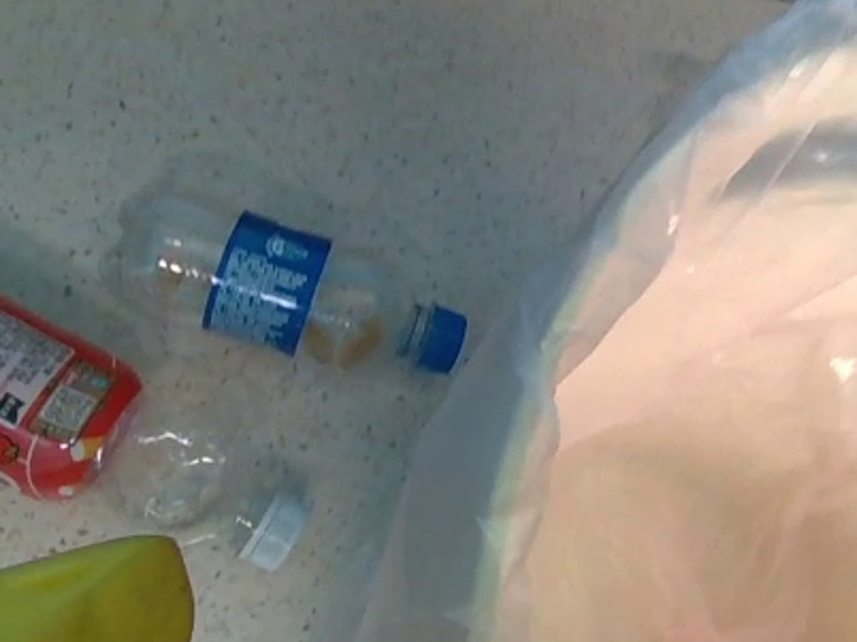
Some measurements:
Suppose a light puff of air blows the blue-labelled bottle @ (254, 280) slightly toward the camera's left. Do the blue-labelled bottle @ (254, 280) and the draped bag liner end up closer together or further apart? further apart
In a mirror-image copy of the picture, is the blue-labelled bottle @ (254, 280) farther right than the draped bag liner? yes
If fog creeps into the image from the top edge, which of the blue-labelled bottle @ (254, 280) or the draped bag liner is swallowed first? the blue-labelled bottle
